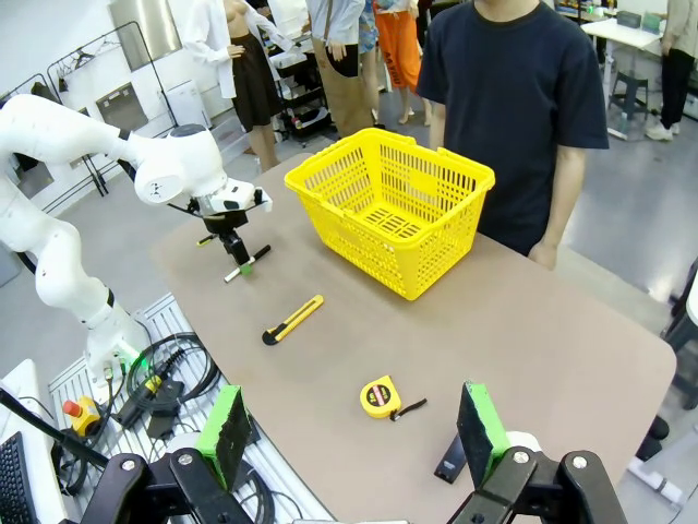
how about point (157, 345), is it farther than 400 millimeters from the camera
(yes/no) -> Yes
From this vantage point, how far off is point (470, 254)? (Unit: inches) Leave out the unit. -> 31.3
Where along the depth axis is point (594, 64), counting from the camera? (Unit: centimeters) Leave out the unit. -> 56.8
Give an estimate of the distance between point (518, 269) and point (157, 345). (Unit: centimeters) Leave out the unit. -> 88.6
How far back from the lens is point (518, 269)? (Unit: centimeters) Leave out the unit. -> 74.6
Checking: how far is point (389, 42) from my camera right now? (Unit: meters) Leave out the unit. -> 2.719
